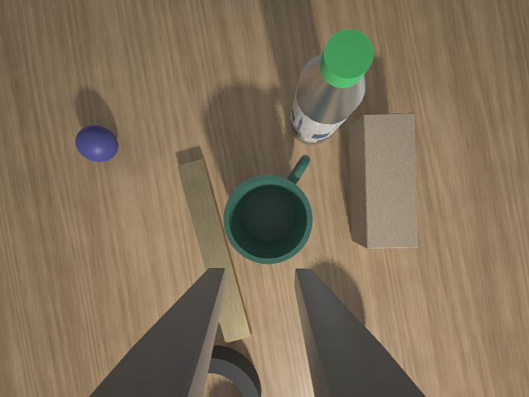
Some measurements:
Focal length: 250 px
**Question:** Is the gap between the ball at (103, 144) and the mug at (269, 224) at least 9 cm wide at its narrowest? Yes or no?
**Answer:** Yes.

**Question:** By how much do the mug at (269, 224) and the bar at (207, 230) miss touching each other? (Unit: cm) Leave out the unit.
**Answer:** 2

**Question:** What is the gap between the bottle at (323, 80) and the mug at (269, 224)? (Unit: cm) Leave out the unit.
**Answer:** 2

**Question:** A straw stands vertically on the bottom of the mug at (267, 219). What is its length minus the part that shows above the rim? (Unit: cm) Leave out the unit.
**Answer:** 6

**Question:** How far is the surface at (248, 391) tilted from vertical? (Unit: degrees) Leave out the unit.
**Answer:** 90

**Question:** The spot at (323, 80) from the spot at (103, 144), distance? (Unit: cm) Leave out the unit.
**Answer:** 23

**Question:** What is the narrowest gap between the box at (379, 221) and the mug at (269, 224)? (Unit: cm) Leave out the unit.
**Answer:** 5

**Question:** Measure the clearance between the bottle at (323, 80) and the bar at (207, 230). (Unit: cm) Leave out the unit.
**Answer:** 11

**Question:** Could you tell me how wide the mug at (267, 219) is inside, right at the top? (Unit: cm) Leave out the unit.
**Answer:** 7

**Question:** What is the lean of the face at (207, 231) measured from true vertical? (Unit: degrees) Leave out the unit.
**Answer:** 90

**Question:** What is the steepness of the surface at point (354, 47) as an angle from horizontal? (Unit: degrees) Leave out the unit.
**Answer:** 0

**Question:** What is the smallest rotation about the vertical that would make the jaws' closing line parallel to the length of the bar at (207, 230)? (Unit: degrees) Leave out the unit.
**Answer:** 74

